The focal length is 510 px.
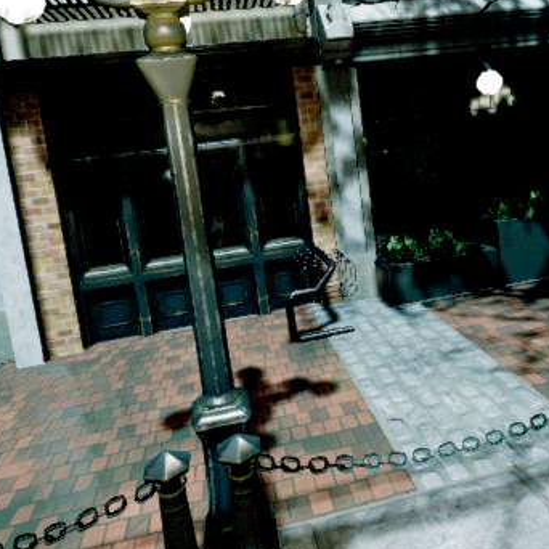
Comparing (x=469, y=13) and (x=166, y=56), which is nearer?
(x=166, y=56)

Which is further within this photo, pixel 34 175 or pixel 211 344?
pixel 34 175

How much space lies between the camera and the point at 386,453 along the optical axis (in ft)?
12.1

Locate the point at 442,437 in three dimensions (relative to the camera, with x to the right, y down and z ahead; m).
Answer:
(1.19, 1.11, 3.69)

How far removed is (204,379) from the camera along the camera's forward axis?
2.76 m

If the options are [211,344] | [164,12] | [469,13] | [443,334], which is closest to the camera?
[164,12]

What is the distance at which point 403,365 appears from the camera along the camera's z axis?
483 centimetres

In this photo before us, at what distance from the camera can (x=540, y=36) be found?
6.16 m

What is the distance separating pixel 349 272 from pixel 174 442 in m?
3.24

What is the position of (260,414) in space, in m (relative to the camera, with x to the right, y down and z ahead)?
(-0.08, 1.11, 4.46)

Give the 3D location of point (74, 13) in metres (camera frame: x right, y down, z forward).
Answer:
(-2.37, -3.14, 5.99)

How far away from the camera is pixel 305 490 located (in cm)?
348

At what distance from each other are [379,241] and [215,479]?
463 centimetres

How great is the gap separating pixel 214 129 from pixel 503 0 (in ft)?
13.3

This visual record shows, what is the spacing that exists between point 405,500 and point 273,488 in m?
0.86

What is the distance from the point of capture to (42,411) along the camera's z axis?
206 inches

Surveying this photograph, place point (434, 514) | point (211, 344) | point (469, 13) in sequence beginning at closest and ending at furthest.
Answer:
point (211, 344)
point (434, 514)
point (469, 13)

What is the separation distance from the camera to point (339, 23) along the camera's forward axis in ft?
18.3

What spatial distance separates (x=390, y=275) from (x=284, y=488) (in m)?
3.26

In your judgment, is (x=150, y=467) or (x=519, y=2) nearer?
(x=150, y=467)

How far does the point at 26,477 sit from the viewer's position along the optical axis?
4204 mm

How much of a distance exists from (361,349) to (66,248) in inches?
145

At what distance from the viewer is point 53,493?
396 cm
